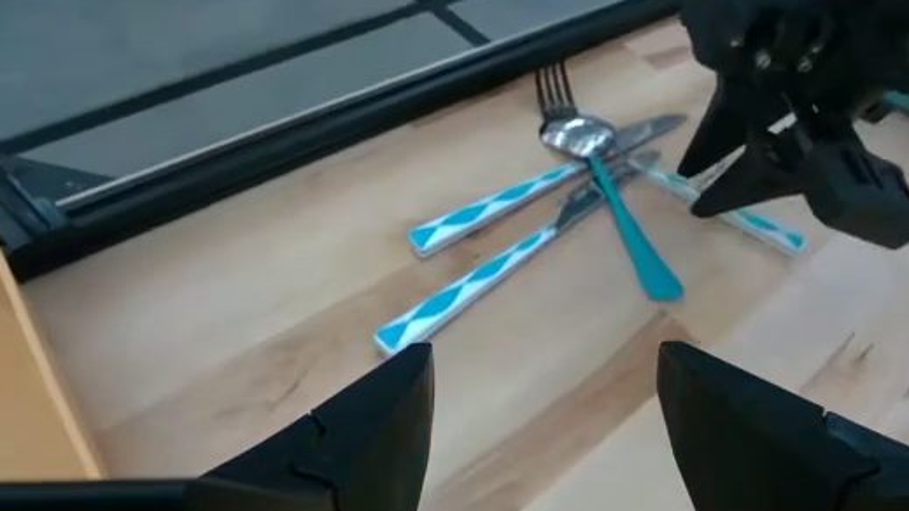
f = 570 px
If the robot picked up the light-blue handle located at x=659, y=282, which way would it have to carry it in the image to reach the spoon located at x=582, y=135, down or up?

up

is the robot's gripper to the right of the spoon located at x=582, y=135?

no

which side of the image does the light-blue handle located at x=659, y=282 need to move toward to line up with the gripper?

left

